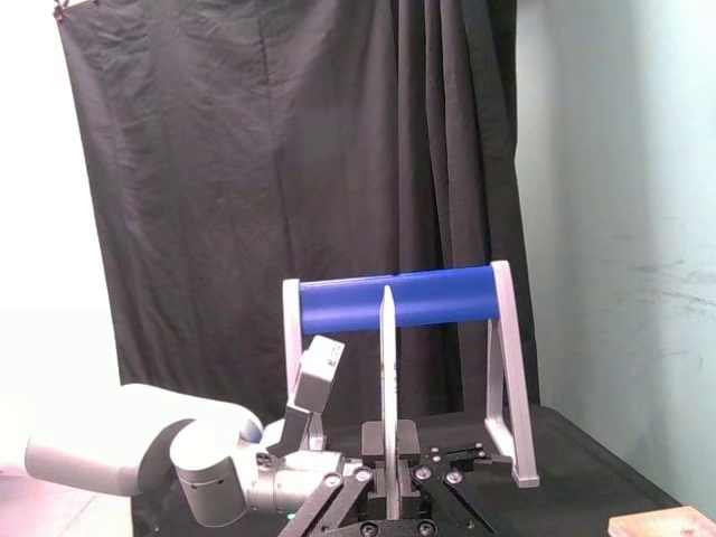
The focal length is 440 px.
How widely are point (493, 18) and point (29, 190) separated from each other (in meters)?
1.591

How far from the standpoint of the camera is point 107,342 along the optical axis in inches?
59.95

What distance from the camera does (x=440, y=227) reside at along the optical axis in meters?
1.047

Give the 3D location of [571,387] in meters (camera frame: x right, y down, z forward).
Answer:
(0.582, 0.313, 1.223)

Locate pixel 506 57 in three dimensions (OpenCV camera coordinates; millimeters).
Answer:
(331, -502, 1006)

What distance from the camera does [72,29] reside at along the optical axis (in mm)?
1446

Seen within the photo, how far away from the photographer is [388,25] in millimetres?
1152

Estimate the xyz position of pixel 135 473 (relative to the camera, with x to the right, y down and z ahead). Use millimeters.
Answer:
(-200, 175, 386)

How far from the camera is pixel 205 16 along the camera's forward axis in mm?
1313

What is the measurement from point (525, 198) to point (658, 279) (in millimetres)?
564

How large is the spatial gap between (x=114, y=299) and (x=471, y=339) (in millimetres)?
1206

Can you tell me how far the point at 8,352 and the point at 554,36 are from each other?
207.4 cm

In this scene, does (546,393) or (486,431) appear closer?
(486,431)

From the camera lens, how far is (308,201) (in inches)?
50.42

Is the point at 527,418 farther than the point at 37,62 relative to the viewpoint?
No

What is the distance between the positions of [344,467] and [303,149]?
104.4 cm

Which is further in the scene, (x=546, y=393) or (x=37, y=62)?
(x=37, y=62)

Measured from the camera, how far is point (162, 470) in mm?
424

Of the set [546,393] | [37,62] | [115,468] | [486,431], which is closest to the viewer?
[115,468]

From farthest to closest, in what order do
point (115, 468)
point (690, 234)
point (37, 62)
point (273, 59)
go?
point (37, 62)
point (273, 59)
point (690, 234)
point (115, 468)

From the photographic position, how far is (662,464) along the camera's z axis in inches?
35.35

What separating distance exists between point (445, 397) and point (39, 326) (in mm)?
1461

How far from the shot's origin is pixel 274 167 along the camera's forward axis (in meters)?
1.297
